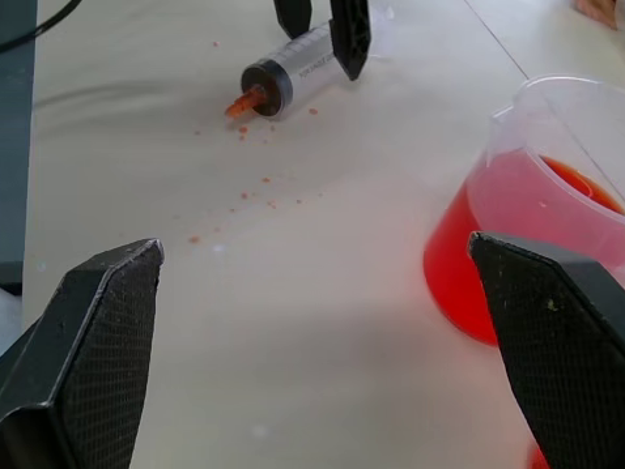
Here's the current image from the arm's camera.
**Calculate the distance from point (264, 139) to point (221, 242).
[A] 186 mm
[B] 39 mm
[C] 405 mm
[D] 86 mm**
D

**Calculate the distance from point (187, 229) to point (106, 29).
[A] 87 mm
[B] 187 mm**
B

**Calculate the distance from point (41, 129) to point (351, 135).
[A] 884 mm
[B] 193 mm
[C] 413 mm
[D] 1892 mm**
B

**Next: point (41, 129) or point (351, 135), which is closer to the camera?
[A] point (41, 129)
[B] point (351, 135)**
A

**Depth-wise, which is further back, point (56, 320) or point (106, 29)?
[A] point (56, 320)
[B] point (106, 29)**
B

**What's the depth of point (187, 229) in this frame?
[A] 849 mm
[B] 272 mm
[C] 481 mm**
B

